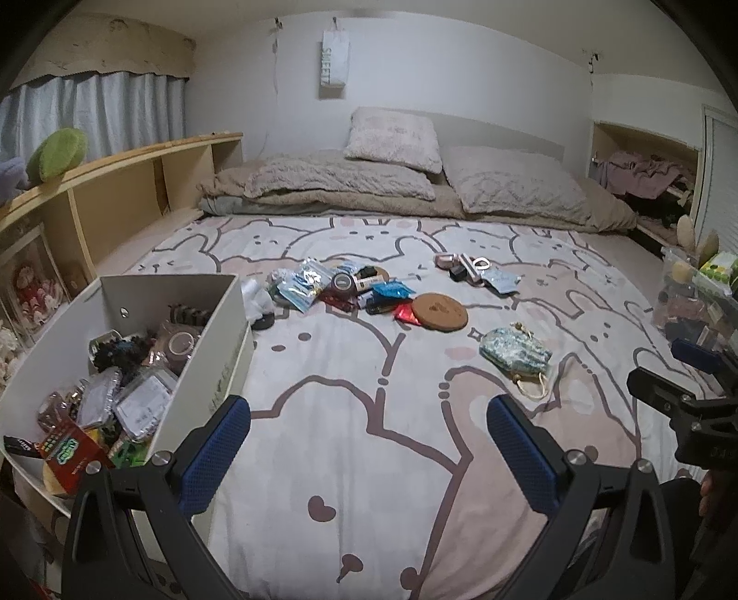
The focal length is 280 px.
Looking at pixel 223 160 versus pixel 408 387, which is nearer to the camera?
pixel 408 387

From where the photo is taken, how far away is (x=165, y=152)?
57.0 cm

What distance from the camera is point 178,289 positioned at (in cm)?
31.3

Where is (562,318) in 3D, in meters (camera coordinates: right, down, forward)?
(0.385, 0.002, 0.461)

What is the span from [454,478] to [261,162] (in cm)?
120.0

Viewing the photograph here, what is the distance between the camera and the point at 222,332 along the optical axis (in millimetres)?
265

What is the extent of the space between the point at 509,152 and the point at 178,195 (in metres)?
1.47

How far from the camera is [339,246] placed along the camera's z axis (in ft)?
2.28

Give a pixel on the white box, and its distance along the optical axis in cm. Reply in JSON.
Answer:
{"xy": [232, 323], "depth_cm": 29.5}

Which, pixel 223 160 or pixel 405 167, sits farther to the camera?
pixel 223 160

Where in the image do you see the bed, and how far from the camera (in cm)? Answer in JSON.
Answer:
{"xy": [369, 438], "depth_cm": 27.8}

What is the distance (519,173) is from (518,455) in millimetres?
1216

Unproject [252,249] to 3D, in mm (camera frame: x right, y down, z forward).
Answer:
(-288, -170, 661)

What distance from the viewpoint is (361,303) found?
48.4cm

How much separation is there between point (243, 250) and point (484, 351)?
0.59 m

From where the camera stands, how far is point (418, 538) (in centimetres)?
18.9

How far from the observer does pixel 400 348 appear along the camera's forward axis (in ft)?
1.31

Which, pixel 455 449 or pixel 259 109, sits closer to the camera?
pixel 455 449

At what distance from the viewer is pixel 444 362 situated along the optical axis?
0.37 metres
